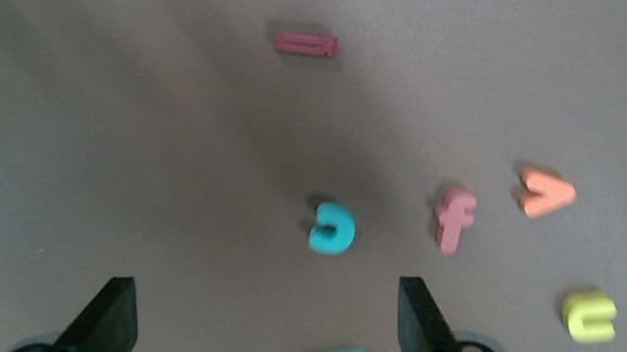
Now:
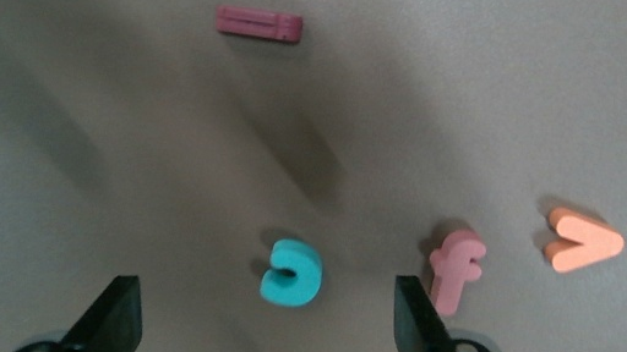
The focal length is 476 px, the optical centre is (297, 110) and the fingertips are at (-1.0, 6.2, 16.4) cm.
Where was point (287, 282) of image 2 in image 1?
[329, 235]
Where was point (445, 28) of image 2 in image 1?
[441, 42]
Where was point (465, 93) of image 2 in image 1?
[457, 88]
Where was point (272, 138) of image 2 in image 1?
[314, 128]
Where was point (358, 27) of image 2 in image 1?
[377, 44]
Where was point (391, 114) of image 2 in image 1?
[403, 106]
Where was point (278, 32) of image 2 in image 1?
[321, 50]
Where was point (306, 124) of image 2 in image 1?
[339, 117]
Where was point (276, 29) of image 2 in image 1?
[319, 48]
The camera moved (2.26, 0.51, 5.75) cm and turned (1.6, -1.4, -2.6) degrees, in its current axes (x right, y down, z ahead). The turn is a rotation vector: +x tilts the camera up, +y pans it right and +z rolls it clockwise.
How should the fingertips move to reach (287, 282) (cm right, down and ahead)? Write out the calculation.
In image 1: (329, 235)
Lens distortion: small
Without the rotation = (329, 235) rotated by (-1.6, 1.4, 2.6) degrees = (335, 251)
Disparity in x = 335 - 287 = 48 px
Pixels from centre = 335 - 297 = 38 px
Depth = (focal length * move right - pixels from centre * move ahead) / disparity = (476 * 2.26 - 38 * 5.75) / 48 = (1075.76 - 218.5) / 48 = 857.26 / 48 = 17.9 cm
Right of the camera = (x - centre x) * depth / focal length = (287 - 297) * 17.9 / 476 = -0.4 cm
Down from the camera = (y - centre y) * depth / focal length = (282 - 110) * 17.9 / 476 = 6.5 cm
From the fingertips = (right, down, depth) - fingertips = (-0.4, 6.5, 17.9) - (-1.0, 6.2, 16.4) = (0.6, 0.3, 1.5) cm
Would closing now pinch that exact spot? no
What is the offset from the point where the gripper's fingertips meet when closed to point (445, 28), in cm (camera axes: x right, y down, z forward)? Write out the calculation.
In image 1: (441, 42)
Lens distortion: small
Without the rotation = (441, 42) rotated by (-1.6, 1.4, 2.6) degrees = (456, 62)
Disparity in y = 62 - 28 = 34 px
Pixels from centre = 62 - 110 = -48 px
Depth = (focal length * move down - pixels from centre * move ahead) / disparity = (476 * 0.51 - (-48) * 5.75) / 34 = (242.76 - (-276)) / 34 = 518.76 / 34 = 15.3 cm
Right of the camera = (x - centre x) * depth / focal length = (445 - 297) * 15.3 / 476 = 4.8 cm
Down from the camera = (y - centre y) * depth / focal length = (28 - 110) * 15.3 / 476 = -2.6 cm
From the fingertips = (right, down, depth) - fingertips = (4.8, -2.6, 15.3) - (-1.0, 6.2, 16.4) = (5.8, -8.8, -1.1) cm
Would closing now pinch that exact spot? no
